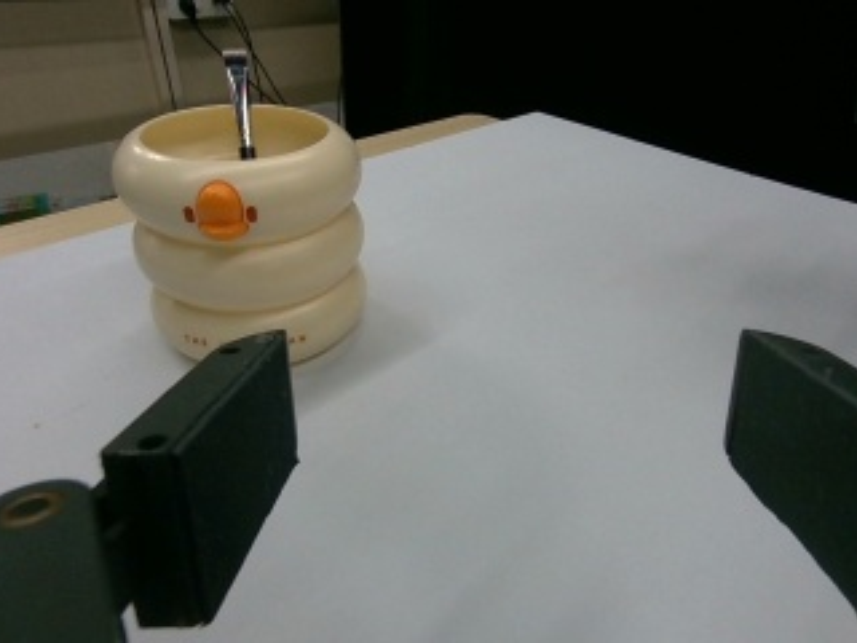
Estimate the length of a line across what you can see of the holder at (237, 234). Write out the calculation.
Actual size ≈ 9.7 cm
Edges: (132, 238), (362, 228)
Size in pixels = √((362 − 132)² + (238 − 228)²) = 230 px
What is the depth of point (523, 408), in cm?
26.4
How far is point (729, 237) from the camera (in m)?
0.43
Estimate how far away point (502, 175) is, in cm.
49.8
